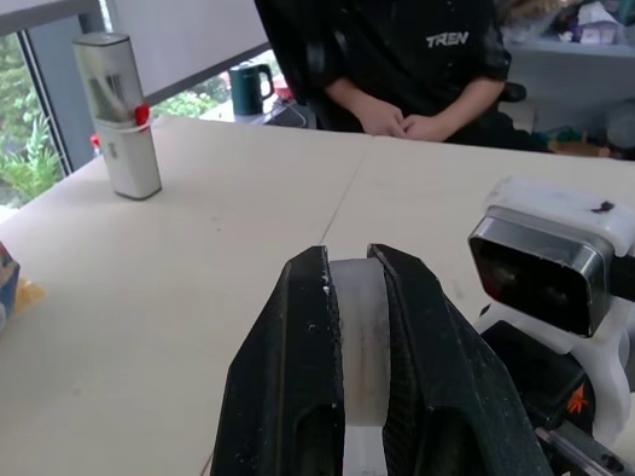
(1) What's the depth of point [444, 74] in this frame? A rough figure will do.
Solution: approximately 40 in
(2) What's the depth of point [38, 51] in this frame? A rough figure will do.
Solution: approximately 35 in
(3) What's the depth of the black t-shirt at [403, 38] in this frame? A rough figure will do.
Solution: approximately 38 in
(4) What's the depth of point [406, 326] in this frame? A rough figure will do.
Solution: approximately 3 in
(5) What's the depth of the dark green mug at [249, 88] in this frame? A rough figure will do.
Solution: approximately 55 in
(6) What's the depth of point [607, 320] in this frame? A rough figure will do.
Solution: approximately 7 in
